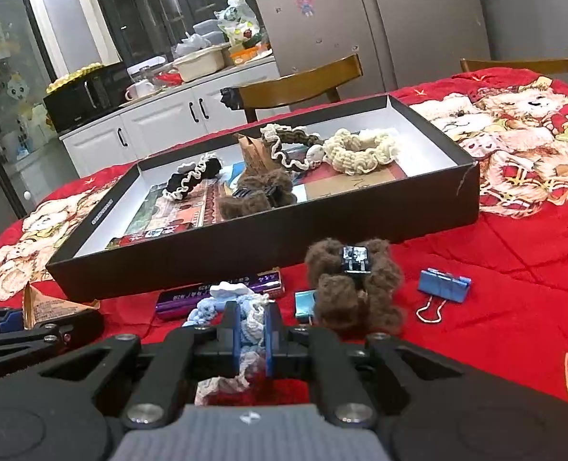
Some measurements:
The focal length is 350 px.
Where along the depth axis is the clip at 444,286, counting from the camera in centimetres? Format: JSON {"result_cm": 16.5}
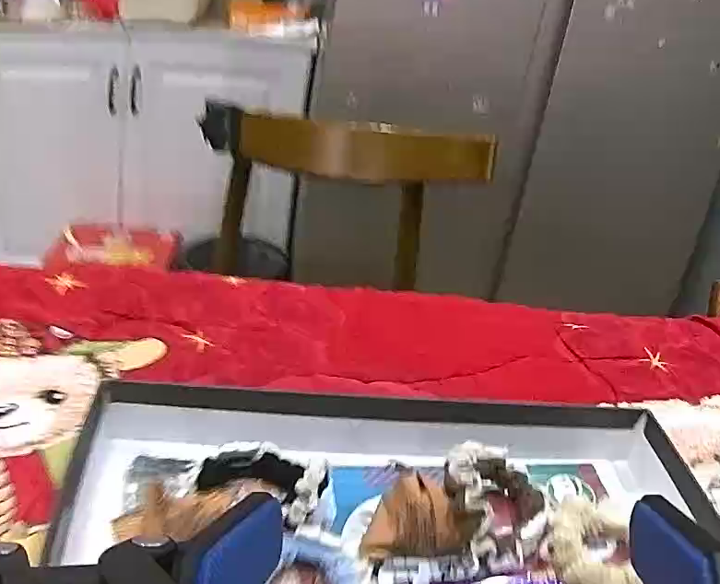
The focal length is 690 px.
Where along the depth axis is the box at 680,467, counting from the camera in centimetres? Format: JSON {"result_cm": 35.1}
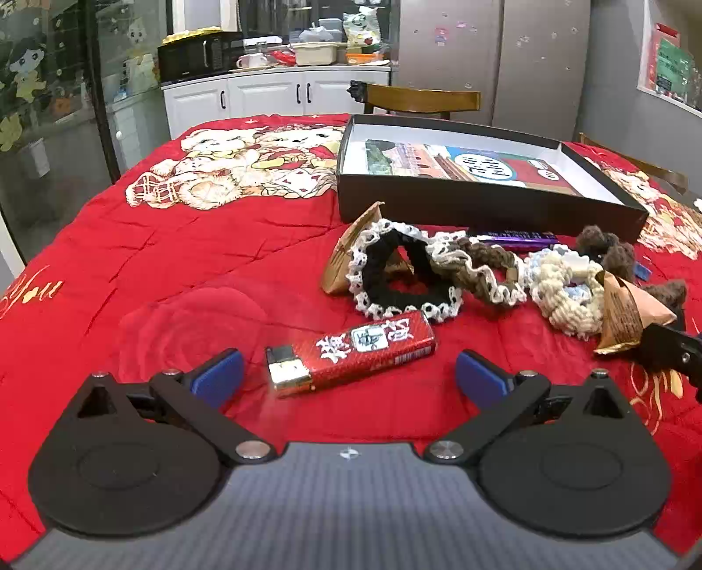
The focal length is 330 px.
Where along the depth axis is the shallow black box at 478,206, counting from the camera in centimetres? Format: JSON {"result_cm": 24.5}
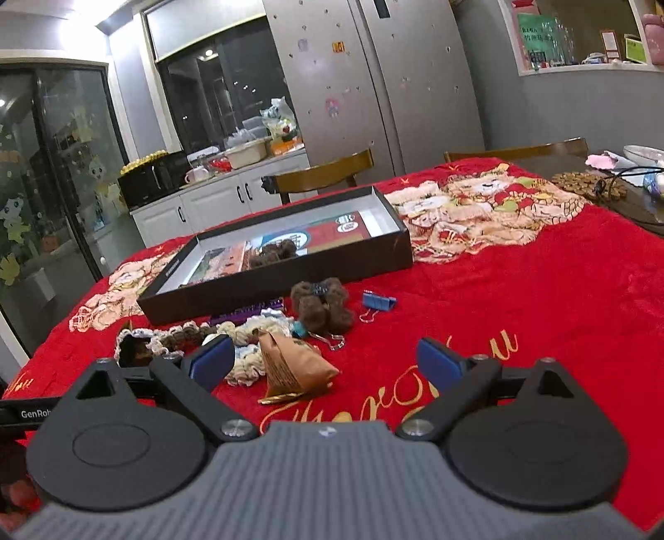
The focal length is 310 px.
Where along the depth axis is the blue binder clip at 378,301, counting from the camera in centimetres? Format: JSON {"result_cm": 25.6}
